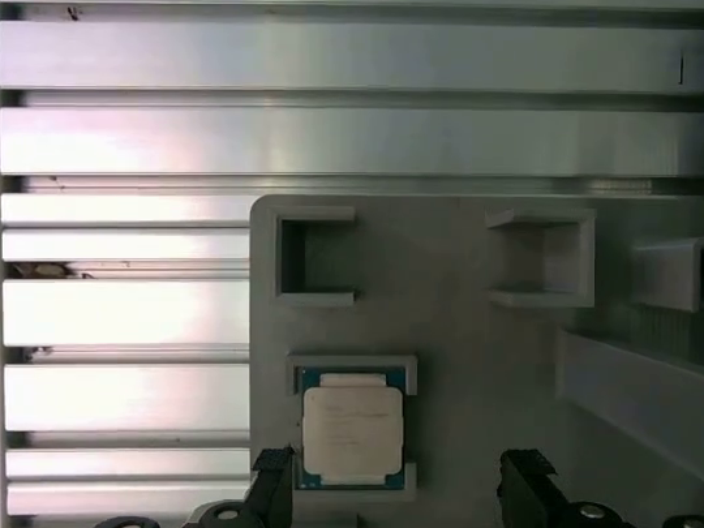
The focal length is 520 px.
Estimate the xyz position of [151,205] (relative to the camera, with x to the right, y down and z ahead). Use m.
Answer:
(-0.093, -0.027, 0.241)

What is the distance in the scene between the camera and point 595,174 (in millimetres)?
240

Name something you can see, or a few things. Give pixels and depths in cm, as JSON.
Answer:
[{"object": "cpu", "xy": [352, 428], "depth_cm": 22.1}]

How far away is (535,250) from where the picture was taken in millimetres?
234

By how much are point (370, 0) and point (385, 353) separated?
0.164 m

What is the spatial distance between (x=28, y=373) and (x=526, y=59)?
0.904ft

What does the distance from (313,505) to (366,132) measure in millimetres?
173

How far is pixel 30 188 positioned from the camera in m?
0.244

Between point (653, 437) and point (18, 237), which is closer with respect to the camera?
point (653, 437)

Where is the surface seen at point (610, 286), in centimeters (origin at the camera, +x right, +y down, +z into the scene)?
(12.0, 1.0, 23.4)

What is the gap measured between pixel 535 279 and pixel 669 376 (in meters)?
0.088

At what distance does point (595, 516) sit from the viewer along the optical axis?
0.330 ft

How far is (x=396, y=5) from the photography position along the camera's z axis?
0.239 meters

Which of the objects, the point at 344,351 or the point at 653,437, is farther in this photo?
the point at 344,351

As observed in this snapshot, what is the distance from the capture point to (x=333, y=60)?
0.239 metres

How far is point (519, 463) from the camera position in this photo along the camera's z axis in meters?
0.126

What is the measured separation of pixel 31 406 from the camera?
9.56 inches
